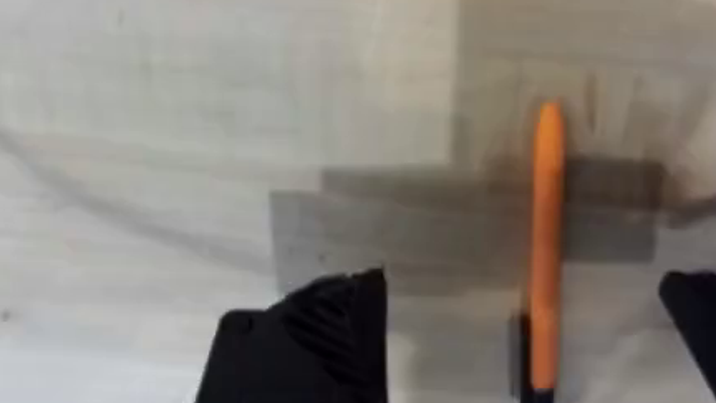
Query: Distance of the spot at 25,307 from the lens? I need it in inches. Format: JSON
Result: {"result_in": 9.5}
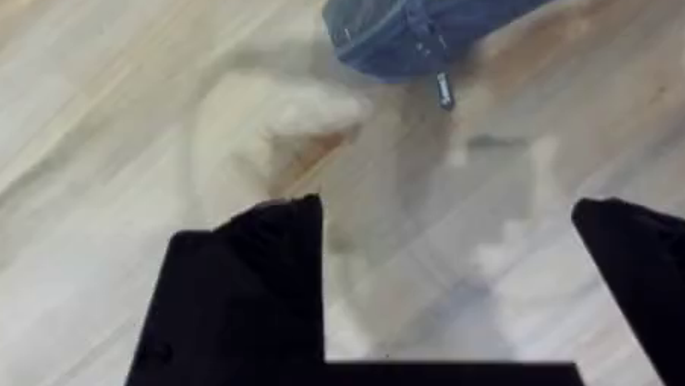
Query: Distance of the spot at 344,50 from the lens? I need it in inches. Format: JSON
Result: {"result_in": 13.9}
